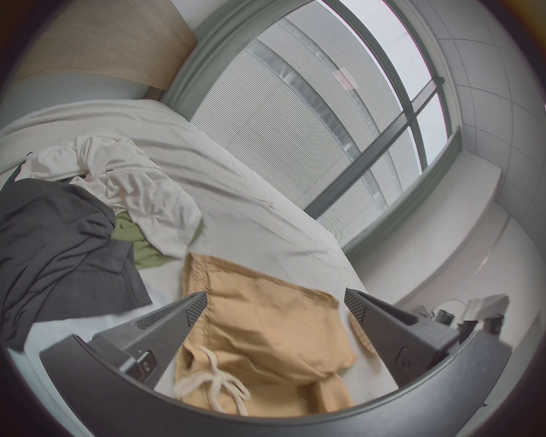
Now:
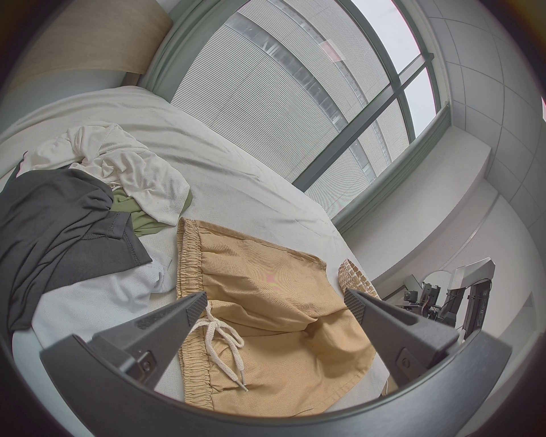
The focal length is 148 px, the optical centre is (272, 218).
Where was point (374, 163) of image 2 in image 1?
[384, 191]
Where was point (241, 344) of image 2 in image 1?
[246, 395]
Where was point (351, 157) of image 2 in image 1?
[362, 185]
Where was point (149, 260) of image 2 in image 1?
[149, 302]
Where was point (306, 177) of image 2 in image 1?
[317, 205]
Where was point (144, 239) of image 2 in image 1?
[145, 274]
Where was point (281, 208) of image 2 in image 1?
[293, 240]
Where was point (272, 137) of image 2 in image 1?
[286, 164]
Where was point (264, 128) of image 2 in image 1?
[278, 154]
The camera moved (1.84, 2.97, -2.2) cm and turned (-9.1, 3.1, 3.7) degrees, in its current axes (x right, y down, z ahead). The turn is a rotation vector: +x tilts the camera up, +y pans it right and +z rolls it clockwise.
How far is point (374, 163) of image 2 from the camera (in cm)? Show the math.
Match in image 1: (384, 191)
Lens distortion: too large to triangulate
Depth by eye: about 144.3 cm
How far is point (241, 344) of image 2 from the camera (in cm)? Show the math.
Match in image 1: (246, 395)
Lens distortion: too large to triangulate
Depth by eye: about 15.9 cm
